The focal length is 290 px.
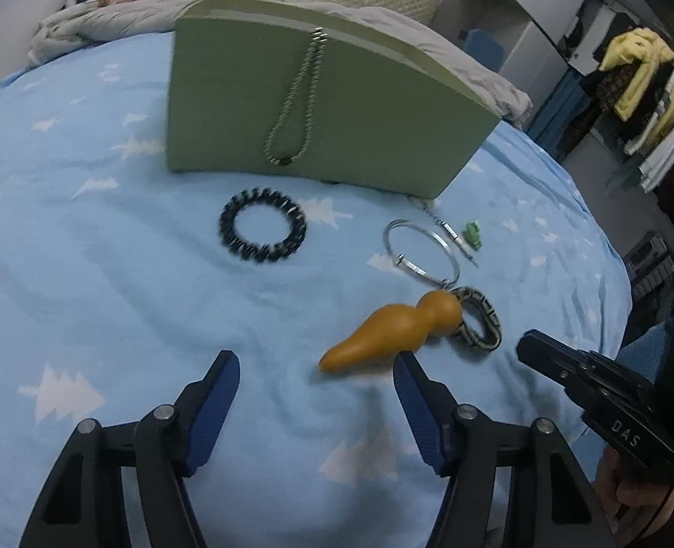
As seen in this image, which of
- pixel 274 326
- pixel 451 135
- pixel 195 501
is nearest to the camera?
pixel 195 501

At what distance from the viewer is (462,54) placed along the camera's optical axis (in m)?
0.86

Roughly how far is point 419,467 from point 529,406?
0.364 ft

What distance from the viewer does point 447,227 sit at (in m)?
0.24

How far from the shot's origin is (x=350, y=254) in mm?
178

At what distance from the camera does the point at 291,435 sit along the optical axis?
0.359 feet

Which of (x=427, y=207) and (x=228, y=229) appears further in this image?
(x=427, y=207)

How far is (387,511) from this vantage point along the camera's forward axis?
0.10 m

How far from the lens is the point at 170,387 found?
0.10 metres

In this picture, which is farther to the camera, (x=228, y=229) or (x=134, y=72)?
(x=134, y=72)

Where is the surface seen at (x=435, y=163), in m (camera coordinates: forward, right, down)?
(0.222, 0.084, -0.093)

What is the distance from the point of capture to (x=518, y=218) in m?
0.34

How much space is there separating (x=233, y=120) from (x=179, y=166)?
0.05m

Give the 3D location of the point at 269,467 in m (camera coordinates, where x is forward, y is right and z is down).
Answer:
(0.098, -0.027, 0.080)

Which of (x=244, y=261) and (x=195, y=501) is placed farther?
(x=244, y=261)

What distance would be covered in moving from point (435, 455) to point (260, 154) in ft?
0.63

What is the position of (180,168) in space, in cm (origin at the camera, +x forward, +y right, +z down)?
(16.7, -10.6, -7.3)

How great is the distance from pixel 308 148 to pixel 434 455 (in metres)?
0.19

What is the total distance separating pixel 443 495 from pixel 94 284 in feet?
0.70

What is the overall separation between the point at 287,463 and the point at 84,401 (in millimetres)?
95

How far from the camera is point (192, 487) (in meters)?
0.08

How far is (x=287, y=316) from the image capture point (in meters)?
0.14

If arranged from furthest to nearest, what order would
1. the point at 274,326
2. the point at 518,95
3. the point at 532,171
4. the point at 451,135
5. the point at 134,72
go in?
the point at 518,95 → the point at 532,171 → the point at 134,72 → the point at 451,135 → the point at 274,326
